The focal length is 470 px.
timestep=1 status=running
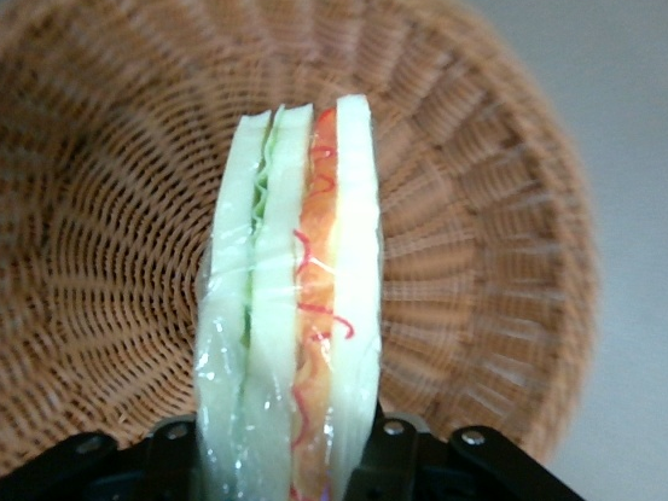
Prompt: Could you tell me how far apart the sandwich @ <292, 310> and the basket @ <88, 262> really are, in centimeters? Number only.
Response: 16.2

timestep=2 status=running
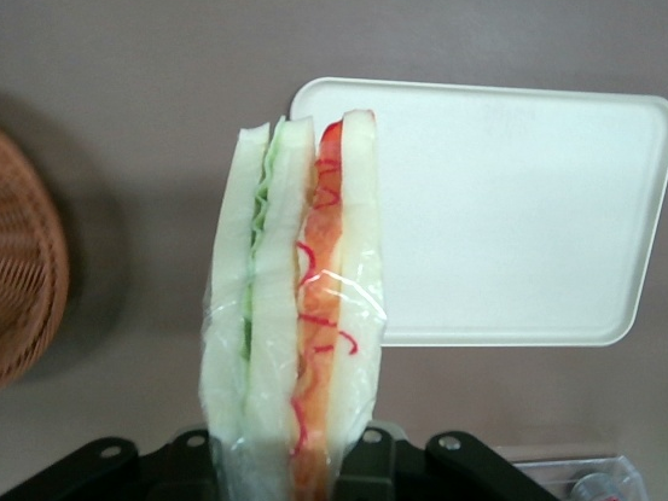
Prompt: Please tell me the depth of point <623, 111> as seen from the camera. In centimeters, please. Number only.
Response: 43.9

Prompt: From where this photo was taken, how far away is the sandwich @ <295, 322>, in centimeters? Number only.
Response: 11.9

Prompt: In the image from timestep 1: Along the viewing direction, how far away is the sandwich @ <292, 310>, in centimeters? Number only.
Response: 11.3

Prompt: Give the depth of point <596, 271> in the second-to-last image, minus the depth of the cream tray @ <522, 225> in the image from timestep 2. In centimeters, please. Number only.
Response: -28.4

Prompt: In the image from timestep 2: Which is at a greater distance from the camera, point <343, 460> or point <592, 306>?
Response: point <592, 306>

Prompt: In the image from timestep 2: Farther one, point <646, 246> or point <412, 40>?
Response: point <646, 246>

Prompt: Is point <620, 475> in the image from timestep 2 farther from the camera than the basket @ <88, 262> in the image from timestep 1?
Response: Yes.

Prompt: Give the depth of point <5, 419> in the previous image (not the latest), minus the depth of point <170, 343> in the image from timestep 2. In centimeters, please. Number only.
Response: -27.4

